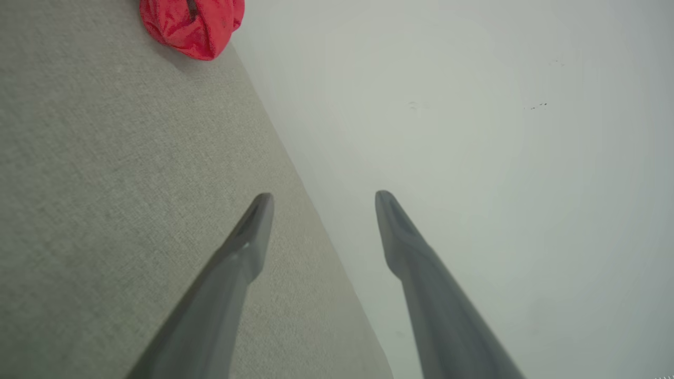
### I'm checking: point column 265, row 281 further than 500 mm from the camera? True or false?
false

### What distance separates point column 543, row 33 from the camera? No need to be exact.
499 mm

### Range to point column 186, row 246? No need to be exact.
188 mm

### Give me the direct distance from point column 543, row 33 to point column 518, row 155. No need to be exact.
260 mm

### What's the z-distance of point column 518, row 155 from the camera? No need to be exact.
605 mm

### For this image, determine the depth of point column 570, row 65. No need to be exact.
516 mm

